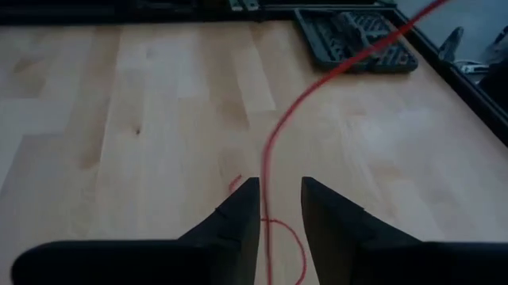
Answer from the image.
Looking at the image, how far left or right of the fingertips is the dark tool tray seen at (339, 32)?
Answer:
13.5 centimetres to the right or so.
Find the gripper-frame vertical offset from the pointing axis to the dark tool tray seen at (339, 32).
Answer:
Move 8.0 centimetres up.
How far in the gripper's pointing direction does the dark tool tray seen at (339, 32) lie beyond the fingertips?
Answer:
Approximately 40.2 centimetres.
